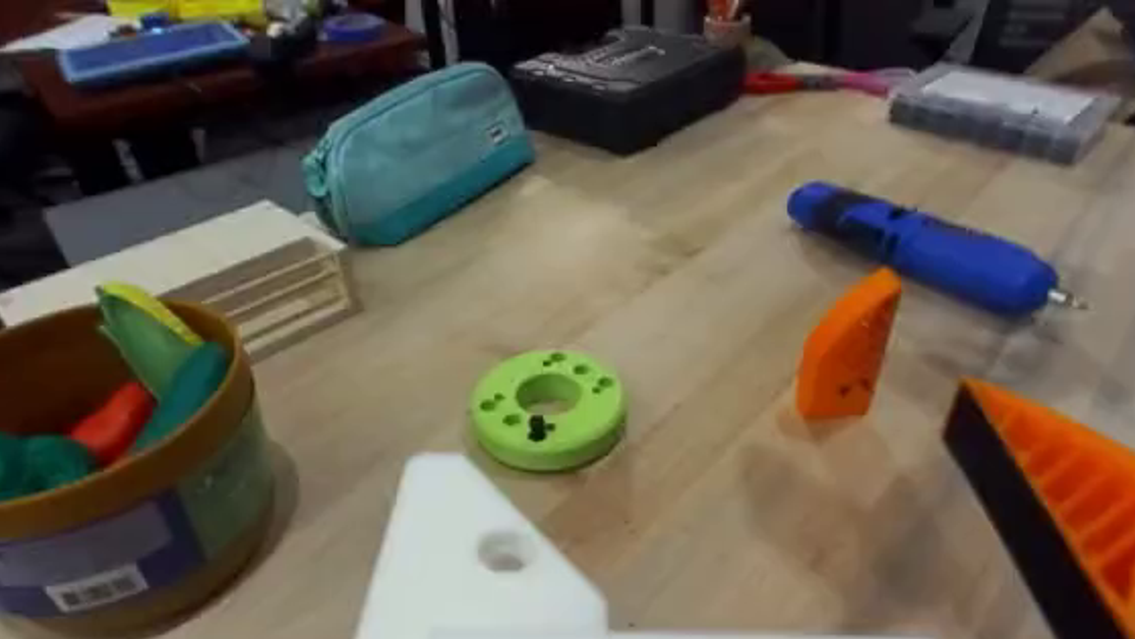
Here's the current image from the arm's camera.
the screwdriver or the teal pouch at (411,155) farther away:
The teal pouch.
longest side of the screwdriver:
0.220 meters.
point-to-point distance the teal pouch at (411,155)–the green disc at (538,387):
0.277 meters.
